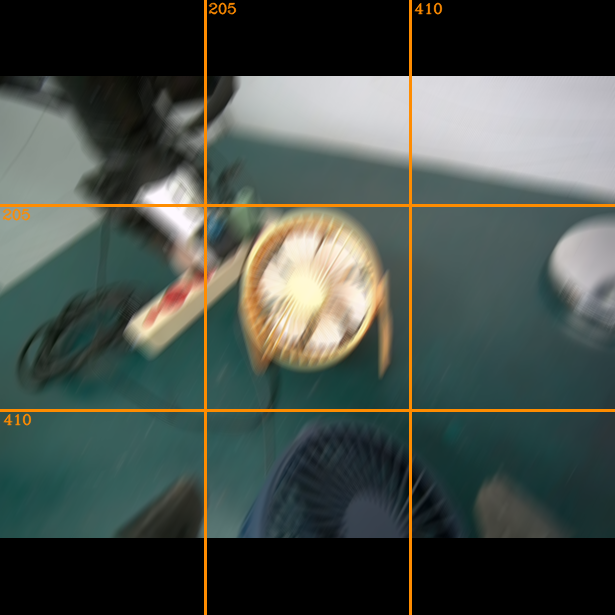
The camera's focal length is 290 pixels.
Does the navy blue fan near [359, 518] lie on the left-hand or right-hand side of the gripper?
right
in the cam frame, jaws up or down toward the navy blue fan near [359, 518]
down
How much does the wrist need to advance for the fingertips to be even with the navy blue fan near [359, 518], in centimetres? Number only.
3.9
